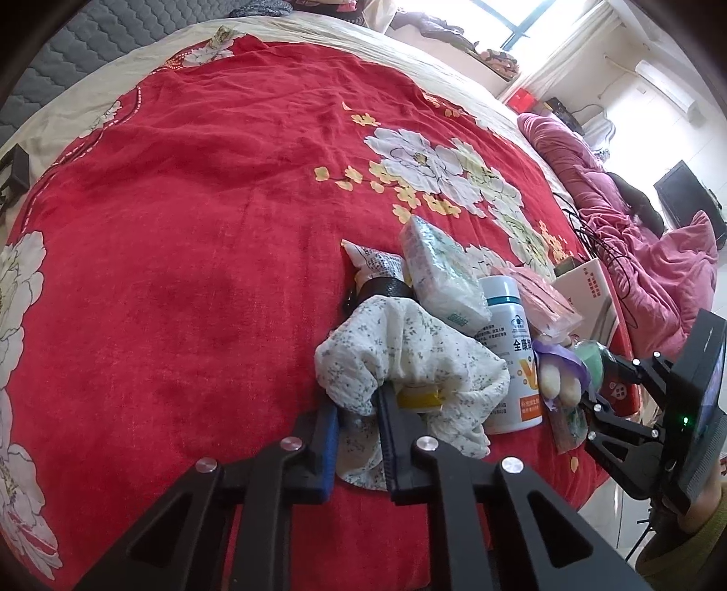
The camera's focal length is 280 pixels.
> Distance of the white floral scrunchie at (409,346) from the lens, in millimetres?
approx. 116 millimetres
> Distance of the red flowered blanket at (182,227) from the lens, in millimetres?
approx. 137 millimetres
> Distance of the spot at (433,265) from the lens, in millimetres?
approx. 147 millimetres
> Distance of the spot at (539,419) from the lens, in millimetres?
approx. 150 millimetres
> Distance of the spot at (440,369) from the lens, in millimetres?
approx. 117 millimetres
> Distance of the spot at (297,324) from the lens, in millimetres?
approx. 143 millimetres
